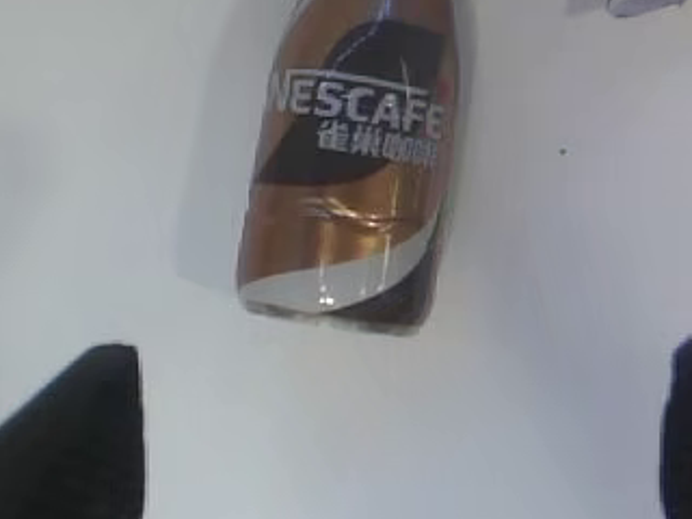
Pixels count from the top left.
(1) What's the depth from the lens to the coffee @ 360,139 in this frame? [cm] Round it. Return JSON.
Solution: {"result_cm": 29}
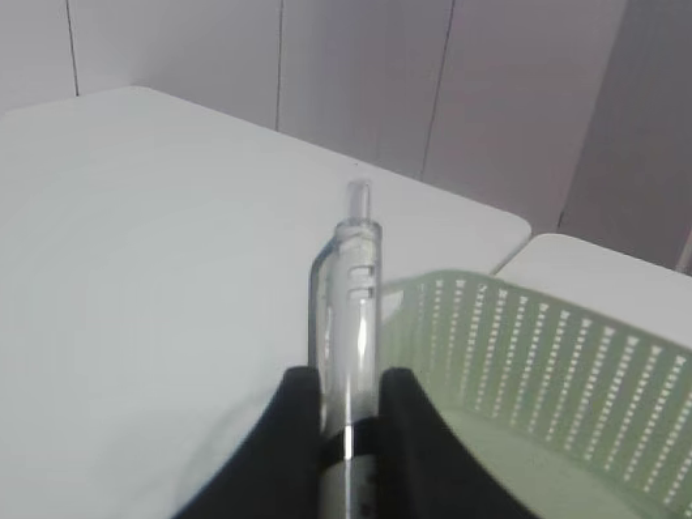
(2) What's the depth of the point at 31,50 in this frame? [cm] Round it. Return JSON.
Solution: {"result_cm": 79}
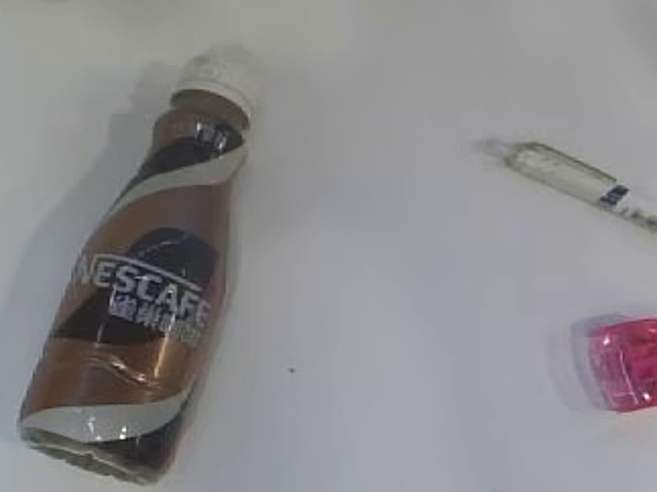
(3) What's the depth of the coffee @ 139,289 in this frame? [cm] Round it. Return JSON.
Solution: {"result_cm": 34}
